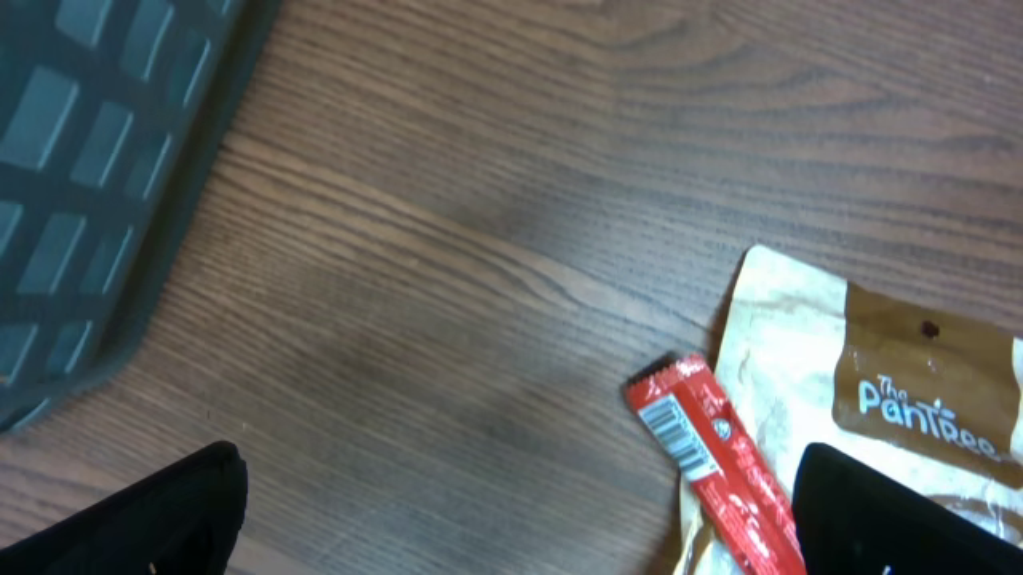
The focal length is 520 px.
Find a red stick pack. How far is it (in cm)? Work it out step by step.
Position in the image: (713, 463)
Edge pixels: (693, 493), (759, 454)
Span in the image = √((759 - 693)² + (493 - 454)²) = 77 px
Real span ≈ 2.9 cm
Depth = focal length · real span / span in the image = 520 · 2.9 / 77 = 19.6 cm
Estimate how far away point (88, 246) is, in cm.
16.4
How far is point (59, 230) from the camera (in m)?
0.150
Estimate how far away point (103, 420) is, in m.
0.226
